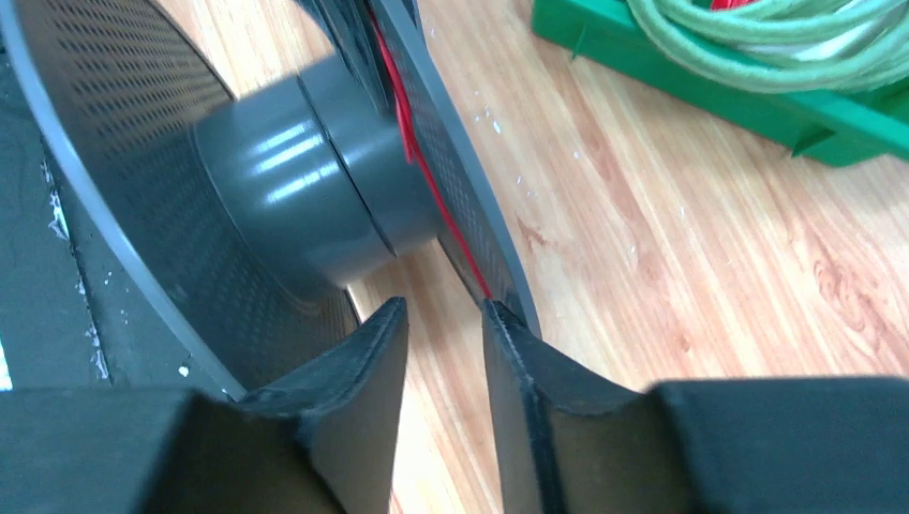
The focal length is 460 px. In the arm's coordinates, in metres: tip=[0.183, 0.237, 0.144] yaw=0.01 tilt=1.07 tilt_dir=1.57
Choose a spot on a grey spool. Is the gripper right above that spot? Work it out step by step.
Grey spool: pixel (256, 198)
Spot straight below the gripper: (439, 325)
Gap right in the image: about -0.054 m
Gap up in the image: about 0.034 m
Image right, in the arm's axes = (cos(yaw), sin(yaw)) = (cos(0.01), sin(0.01)) = (1.000, 0.010)
Image up, in the arm's axes = (-sin(yaw), cos(yaw)) = (-0.010, 1.000)
Move = gap right * image right + gap up * image up = -0.054 * (1.000, 0.010) + 0.034 * (-0.010, 1.000) = (-0.054, 0.033) m
New position = tip + move = (0.183, 0.237) + (-0.054, 0.033) = (0.129, 0.270) m
Distance to move = sqrt((-0.054)^2 + 0.033^2) = 0.063 m
Lined up (within 0.02 m)? 0.063 >= 0.02, so no
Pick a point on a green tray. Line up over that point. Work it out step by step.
Green tray: pixel (837, 129)
Spot straight below the gripper: (439, 325)
Gap right in the image: about 0.208 m
Gap up in the image: about 0.097 m
Image right, in the arm's axes = (cos(yaw), sin(yaw)) = (cos(0.01), sin(0.01)) = (1.000, 0.010)
Image up, in the arm's axes = (-sin(yaw), cos(yaw)) = (-0.010, 1.000)
Move = gap right * image right + gap up * image up = 0.208 * (1.000, 0.010) + 0.097 * (-0.010, 1.000) = (0.207, 0.099) m
New position = tip + move = (0.183, 0.237) + (0.207, 0.099) = (0.390, 0.336) m
Distance to move = sqrt(0.207^2 + 0.099^2) = 0.229 m
Lined up before moving (within 0.02 m)? 0.229 >= 0.02, so no
